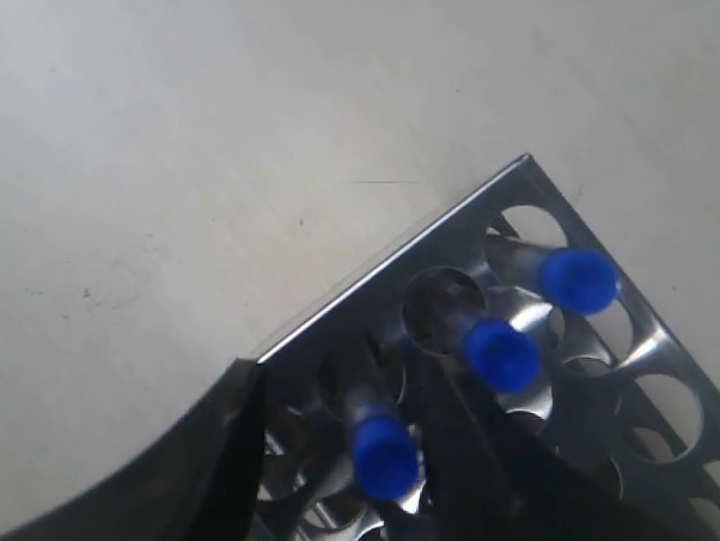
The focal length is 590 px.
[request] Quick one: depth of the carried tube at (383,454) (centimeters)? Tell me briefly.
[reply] The carried tube at (383,454) is at a depth of 10.0cm.
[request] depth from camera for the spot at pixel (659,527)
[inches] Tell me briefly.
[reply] The depth of the spot at pixel (659,527) is 2.7in.
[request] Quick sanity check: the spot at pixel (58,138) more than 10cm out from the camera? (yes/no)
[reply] yes
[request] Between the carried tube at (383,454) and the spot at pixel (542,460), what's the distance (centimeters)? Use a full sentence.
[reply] Measured in 3D, the distance from the carried tube at (383,454) to the spot at pixel (542,460) is 2.7cm.
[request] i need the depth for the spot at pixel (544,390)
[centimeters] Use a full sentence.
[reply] From the lens, the spot at pixel (544,390) is about 14.4cm away.
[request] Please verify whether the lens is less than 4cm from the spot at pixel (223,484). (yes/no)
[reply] no
